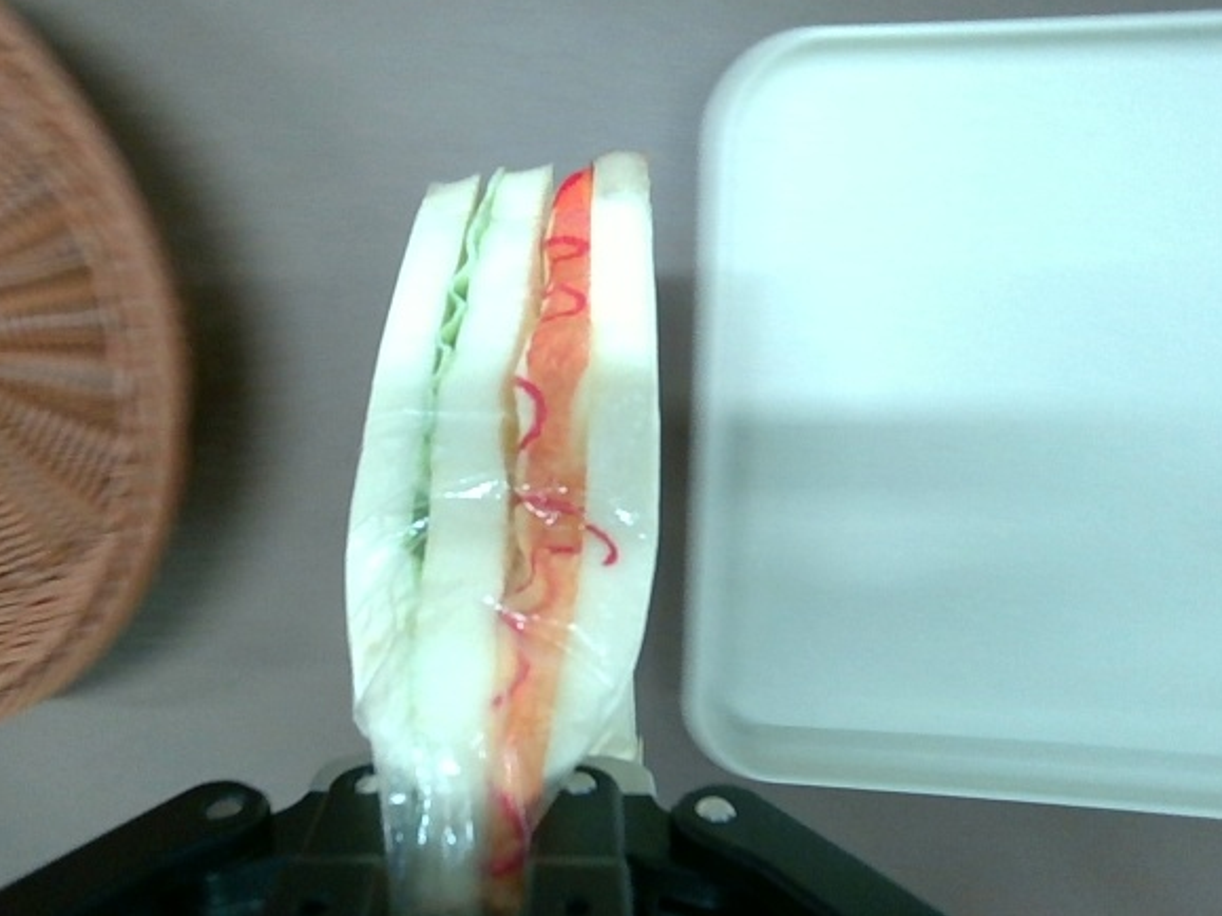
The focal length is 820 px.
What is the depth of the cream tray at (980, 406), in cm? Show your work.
Physical span ~ 27.2 cm
Edges: (958, 24), (958, 794)
Span in pixels = 794 - 24 = 770 px
Depth = focal length * physical span / span in pixels = 820 * 27.2 / 770 = 29.0 cm
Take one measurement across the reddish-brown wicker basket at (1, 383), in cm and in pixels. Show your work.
Physical span ~ 22.4 cm
Edges: (35, 39), (35, 701)
Span in pixels = 701 - 39 = 662 px
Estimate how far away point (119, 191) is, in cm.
24.7
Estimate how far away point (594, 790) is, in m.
0.115
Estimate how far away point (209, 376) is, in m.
0.317
